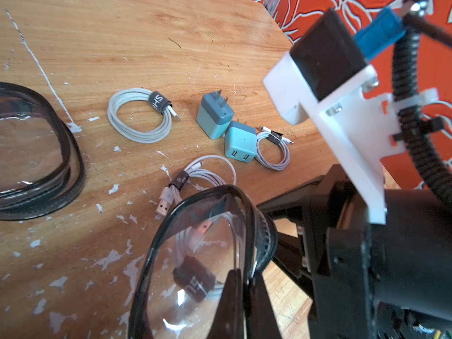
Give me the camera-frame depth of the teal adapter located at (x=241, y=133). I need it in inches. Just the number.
10.8
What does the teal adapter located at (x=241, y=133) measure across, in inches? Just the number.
1.8
